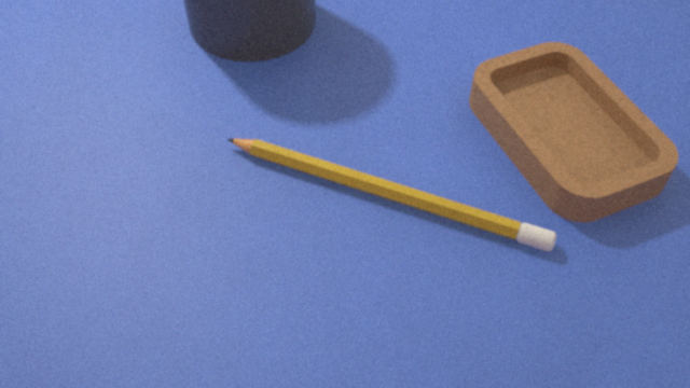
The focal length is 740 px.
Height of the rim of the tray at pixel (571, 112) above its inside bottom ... 0.8 cm
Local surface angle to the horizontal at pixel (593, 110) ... 1°
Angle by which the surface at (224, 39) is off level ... 89°
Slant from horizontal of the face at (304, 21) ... 89°
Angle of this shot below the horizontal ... 51°
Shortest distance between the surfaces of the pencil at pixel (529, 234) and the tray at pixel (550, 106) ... 1.2 cm
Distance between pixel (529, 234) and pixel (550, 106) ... 6.7 cm
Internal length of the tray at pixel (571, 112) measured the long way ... 6.6 cm
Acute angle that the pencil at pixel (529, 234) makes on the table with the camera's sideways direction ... 22°
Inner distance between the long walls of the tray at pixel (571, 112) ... 3.8 cm
